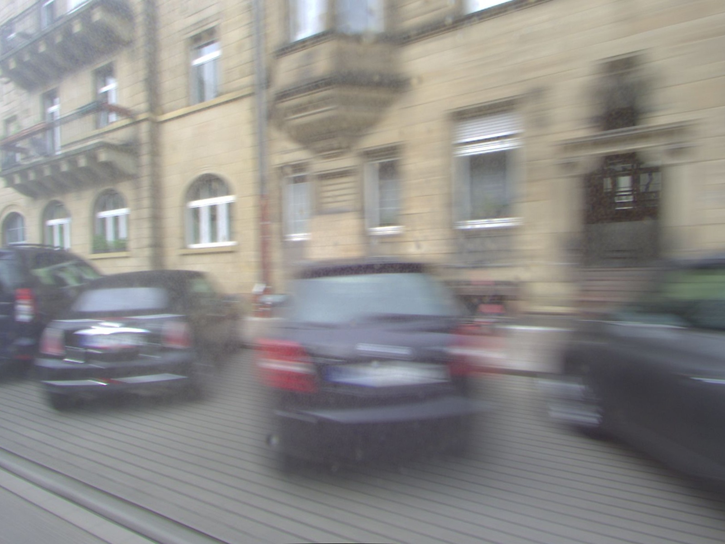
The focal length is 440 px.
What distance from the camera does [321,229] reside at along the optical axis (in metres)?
9.96

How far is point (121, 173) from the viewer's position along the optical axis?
13.0m

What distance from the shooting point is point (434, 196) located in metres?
8.68

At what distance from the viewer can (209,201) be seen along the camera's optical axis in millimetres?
12075

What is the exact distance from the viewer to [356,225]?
31.2ft

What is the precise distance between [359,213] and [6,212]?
16.8m

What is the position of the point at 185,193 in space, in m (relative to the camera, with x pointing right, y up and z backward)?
(-4.97, 2.12, -12.26)

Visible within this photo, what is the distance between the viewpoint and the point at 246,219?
1104cm

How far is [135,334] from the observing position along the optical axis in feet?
14.5

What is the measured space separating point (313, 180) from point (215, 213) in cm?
491

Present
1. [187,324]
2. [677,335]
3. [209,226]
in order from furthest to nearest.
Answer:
[209,226] > [187,324] > [677,335]

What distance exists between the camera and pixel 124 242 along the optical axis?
13.0 m

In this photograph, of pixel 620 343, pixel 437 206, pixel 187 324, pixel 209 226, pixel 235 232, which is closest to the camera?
pixel 620 343

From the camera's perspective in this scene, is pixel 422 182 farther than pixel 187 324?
Yes

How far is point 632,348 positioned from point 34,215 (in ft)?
62.0

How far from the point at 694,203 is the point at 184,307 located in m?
7.21

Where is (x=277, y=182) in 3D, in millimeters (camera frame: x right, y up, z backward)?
(-2049, 2075, -10623)

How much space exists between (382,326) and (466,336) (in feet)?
1.77

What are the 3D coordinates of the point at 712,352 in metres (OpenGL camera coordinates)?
(1.85, -0.41, -2.46)

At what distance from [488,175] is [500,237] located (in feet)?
5.06

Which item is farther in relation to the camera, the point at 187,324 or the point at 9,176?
the point at 9,176

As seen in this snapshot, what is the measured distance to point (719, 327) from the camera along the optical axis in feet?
9.35

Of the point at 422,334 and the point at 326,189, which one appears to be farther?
the point at 326,189
